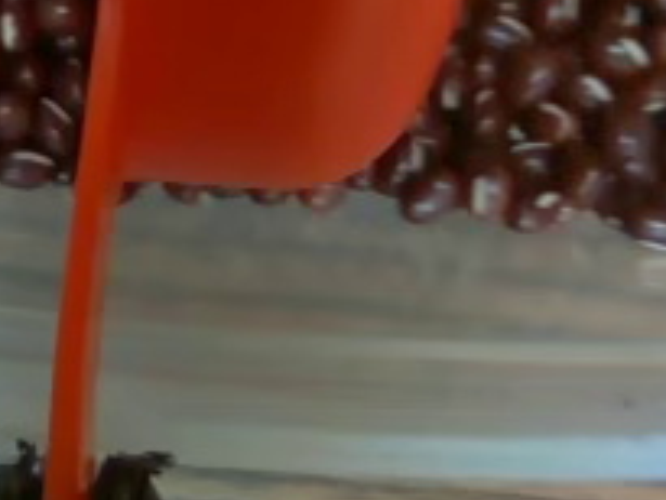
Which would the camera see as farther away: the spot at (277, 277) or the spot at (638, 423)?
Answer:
the spot at (638, 423)
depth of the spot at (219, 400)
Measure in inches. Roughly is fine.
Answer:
7 inches
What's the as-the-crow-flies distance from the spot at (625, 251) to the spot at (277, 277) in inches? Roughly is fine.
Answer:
2 inches
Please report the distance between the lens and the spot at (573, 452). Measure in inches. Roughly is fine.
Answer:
8 inches
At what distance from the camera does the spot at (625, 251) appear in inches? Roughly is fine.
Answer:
7 inches
